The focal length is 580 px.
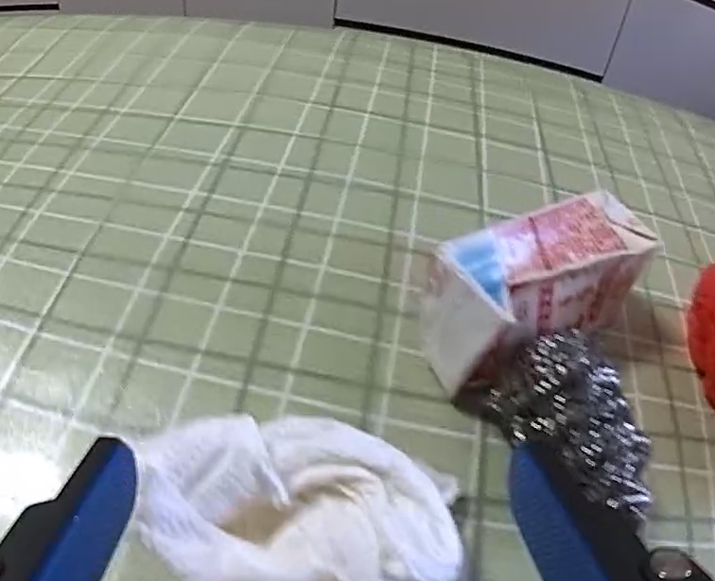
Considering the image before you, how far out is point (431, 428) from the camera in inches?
8.17

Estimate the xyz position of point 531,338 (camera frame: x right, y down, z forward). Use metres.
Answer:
(0.059, 0.016, 0.190)

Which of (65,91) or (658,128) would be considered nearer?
(65,91)

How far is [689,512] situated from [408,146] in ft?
0.781

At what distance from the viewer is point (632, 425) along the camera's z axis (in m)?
0.175

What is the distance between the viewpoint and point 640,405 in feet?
0.737

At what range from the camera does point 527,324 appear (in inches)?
7.67

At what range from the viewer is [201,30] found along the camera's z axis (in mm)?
401

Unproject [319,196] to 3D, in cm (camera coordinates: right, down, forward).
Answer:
(-1.9, -4.6, 28.4)

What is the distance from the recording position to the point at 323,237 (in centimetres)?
26.5

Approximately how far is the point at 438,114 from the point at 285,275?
0.555ft

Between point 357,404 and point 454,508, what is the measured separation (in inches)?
2.06

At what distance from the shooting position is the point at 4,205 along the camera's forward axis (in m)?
0.255

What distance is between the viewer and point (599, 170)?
33.7cm

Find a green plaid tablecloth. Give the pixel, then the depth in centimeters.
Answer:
[49,218], 25.2 centimeters

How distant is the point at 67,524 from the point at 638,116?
453 mm

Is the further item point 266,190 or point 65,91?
point 65,91

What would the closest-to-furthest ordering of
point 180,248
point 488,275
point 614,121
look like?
point 488,275, point 180,248, point 614,121
